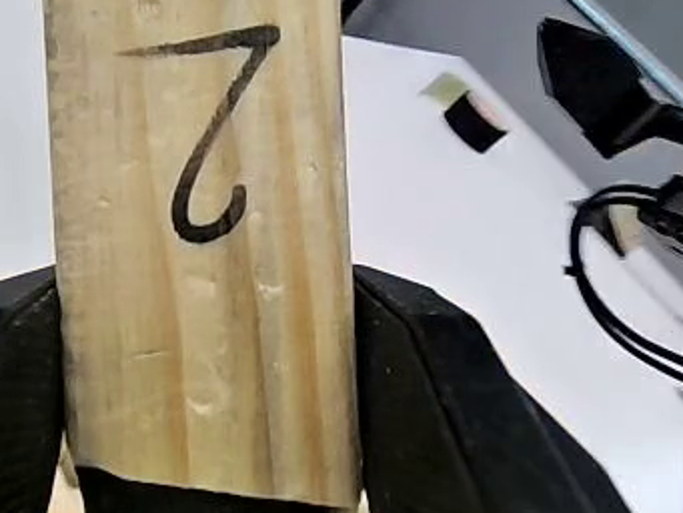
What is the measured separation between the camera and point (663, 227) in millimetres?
289

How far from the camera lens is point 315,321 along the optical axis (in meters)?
0.081

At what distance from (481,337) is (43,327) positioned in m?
0.054

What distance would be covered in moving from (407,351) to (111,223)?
4.1cm

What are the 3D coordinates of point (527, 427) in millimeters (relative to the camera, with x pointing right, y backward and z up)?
(18, -67, -17)

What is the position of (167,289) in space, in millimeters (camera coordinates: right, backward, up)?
(-23, -78, -4)

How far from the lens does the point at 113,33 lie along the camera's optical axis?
76 millimetres

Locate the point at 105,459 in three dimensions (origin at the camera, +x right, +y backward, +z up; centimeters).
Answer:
(-3.2, -7.9, -2.7)

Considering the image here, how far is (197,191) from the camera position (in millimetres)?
78

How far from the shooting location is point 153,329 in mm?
78

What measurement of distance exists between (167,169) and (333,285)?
0.089ft

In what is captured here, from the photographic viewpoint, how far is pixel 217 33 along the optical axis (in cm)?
7.8

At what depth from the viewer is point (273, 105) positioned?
0.080 meters

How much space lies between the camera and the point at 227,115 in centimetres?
7.8

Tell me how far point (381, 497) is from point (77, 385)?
4.2cm

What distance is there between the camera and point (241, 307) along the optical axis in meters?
0.079

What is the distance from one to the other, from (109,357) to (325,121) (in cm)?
4.3
